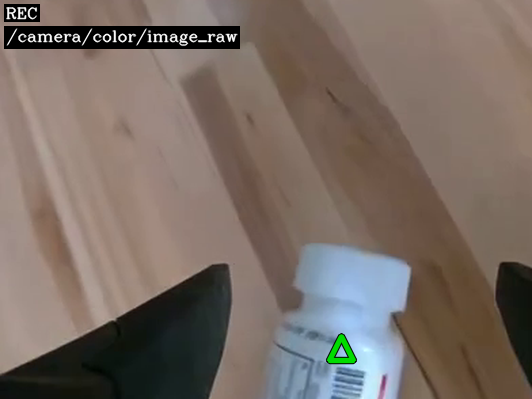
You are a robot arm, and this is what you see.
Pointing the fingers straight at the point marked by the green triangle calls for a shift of 1 cm left and 4 cm down.
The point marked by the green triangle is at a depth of 14 cm.
